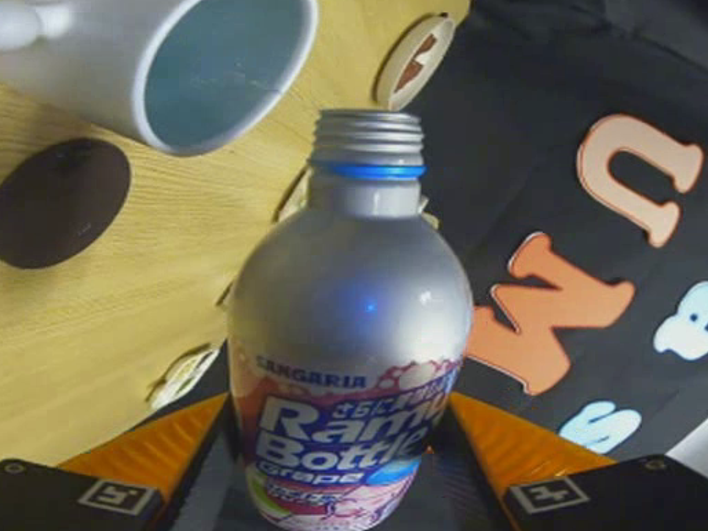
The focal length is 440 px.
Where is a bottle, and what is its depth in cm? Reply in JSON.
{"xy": [350, 288], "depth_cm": 9.8}
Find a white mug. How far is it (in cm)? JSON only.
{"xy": [142, 33], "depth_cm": 9.7}
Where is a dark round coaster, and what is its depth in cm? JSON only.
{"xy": [64, 192], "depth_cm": 21.6}
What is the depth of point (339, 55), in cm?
41.3
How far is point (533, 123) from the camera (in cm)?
76.4
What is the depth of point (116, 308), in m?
0.32
